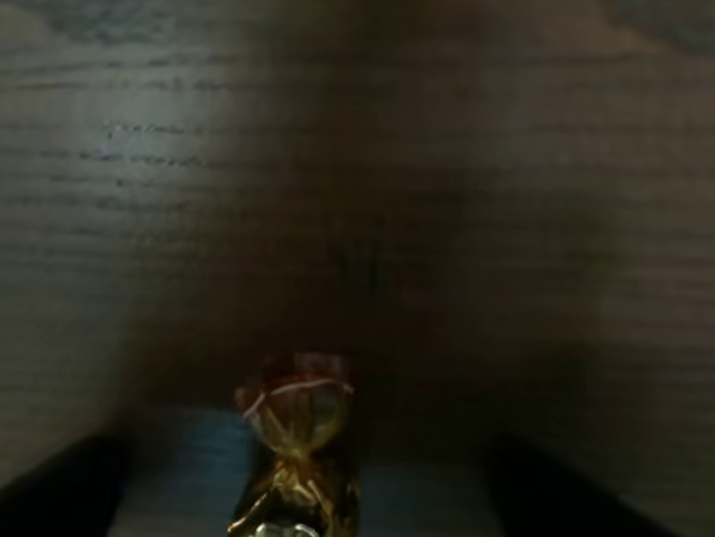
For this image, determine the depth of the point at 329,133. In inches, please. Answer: 3.1 inches
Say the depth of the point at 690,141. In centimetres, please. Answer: 8.1 centimetres
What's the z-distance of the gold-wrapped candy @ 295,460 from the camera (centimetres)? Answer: 8.0 centimetres
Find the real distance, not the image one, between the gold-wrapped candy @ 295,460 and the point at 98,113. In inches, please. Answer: 2.4 inches
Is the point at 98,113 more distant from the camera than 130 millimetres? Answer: Nope
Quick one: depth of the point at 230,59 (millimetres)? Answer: 74 millimetres
